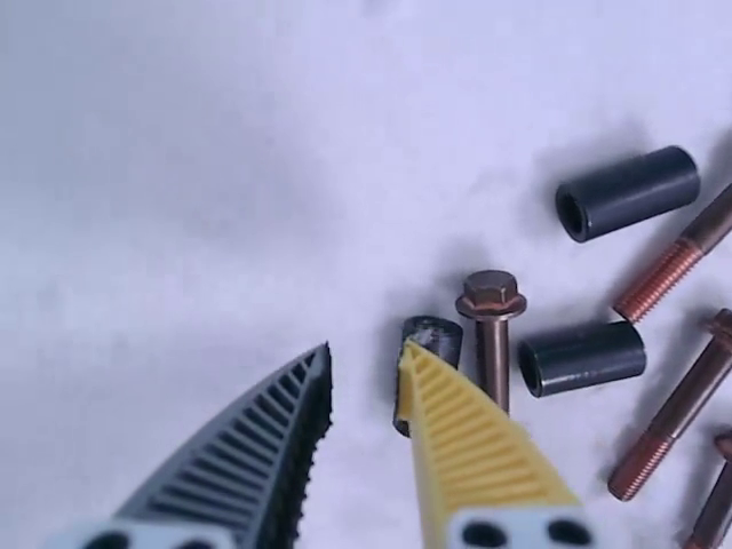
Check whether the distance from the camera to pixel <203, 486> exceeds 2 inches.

yes

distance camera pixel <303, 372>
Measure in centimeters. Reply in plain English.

The camera sees pixel <303, 372> at a depth of 11.5 centimeters.

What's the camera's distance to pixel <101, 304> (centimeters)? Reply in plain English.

Pixel <101, 304> appears at a camera distance of 15.1 centimeters.

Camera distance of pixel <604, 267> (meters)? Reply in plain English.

Measured from the camera, pixel <604, 267> is 0.163 meters away.

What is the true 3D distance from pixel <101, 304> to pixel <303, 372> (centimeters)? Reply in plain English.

Pixel <101, 304> and pixel <303, 372> are 7.4 centimeters apart.

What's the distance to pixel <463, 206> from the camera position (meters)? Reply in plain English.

The range from the camera to pixel <463, 206> is 0.155 meters.

